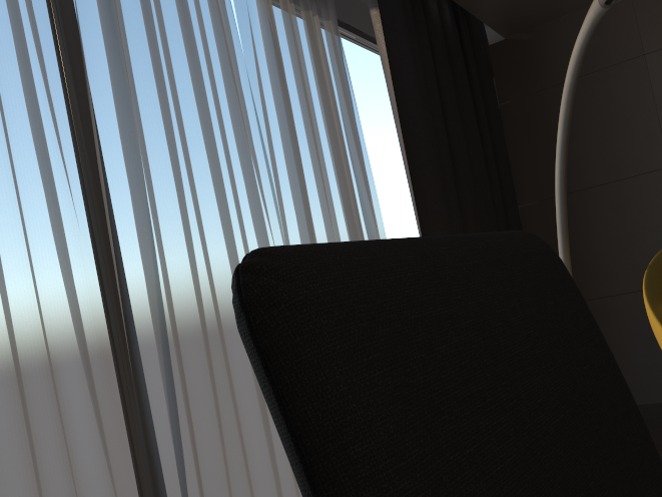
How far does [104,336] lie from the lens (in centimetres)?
256

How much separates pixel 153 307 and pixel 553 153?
11.8ft

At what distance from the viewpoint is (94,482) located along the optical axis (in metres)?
2.40

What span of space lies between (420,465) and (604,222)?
538 cm

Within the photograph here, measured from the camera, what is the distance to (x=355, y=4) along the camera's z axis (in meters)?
5.05

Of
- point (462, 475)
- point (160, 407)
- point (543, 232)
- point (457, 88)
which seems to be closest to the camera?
point (462, 475)

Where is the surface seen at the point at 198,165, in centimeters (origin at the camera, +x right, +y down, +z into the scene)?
(-47, -30, 321)

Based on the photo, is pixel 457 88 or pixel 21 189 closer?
pixel 21 189

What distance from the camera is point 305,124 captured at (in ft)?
13.1

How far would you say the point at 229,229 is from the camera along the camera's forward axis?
10.5ft

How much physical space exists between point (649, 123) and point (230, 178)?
300 cm

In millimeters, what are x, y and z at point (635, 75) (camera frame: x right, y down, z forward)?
(1848, -1049, 5250)

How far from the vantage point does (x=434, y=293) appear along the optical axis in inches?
16.7

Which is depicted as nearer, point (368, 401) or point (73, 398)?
point (368, 401)

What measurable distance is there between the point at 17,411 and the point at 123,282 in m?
0.64

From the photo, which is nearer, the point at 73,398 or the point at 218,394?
the point at 73,398

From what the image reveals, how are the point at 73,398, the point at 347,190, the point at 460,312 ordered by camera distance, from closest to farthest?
the point at 460,312, the point at 73,398, the point at 347,190

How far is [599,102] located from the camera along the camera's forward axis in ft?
17.8

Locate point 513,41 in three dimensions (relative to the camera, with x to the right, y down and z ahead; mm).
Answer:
(1208, -1368, 5773)

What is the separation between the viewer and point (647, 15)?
17.0 feet

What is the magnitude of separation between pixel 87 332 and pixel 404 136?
214 centimetres

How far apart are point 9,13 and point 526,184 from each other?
3.97 metres

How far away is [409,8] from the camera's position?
4495 mm
